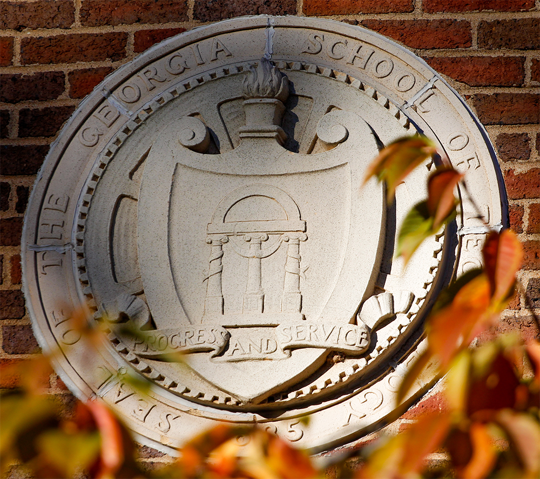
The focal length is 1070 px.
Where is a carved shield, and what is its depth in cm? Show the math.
Location: (258, 246)
Opposite edges: (234, 394), (285, 78)
Span in pixels = sqrt((285 - 234)**2 + (394 - 78)**2) = 320 px
True span ~ 55.2 cm
Depth = focal length * true span / span in pixels = 1070 * 55.2 / 320 = 184.6 cm
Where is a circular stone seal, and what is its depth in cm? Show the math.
Location: (249, 230)
Opposite edges: (58, 363), (450, 91)
Span in pixels = sqrt((450 - 58)**2 + (363 - 91)**2) = 477 px
True span ~ 83.2 cm
Depth = focal length * true span / span in pixels = 1070 * 83.2 / 477 = 186.6 cm
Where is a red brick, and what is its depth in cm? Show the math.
Location: (425, 32)
Opposite edges: (362, 24), (471, 37)
Span in pixels = sqrt((471 - 362)**2 + (37 - 24)**2) = 110 px
True span ~ 20.0 cm
Depth = focal length * true span / span in pixels = 1070 * 20.0 / 110 = 194.5 cm
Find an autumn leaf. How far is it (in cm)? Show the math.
Location: (459, 319)
Opposite edges: (437, 355), (486, 277)
Span in pixels = sqrt((486 - 437)**2 + (355 - 277)**2) = 92 px
True span ~ 9.5 cm
Depth = focal length * true span / span in pixels = 1070 * 9.5 / 92 = 110.5 cm
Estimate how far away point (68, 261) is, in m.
1.899
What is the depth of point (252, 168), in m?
1.884
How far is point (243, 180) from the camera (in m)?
1.883
